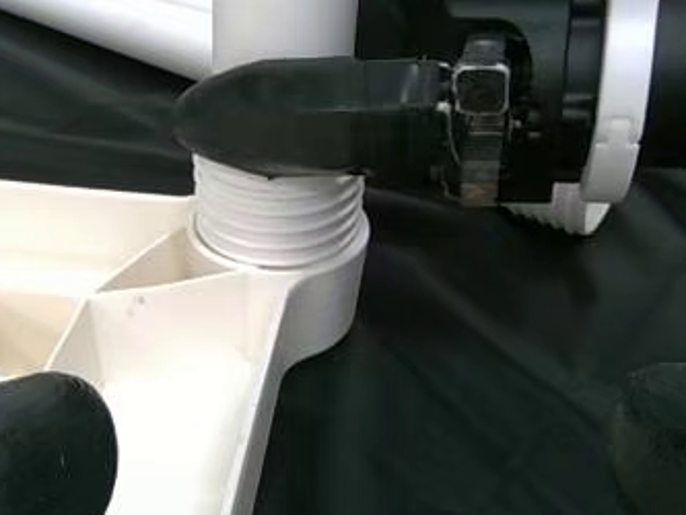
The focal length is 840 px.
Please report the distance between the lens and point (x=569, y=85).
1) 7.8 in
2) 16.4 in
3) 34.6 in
1

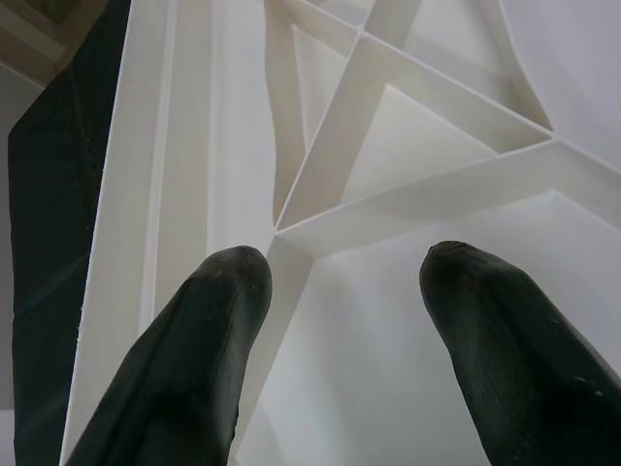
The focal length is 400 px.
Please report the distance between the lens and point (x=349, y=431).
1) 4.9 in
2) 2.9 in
1

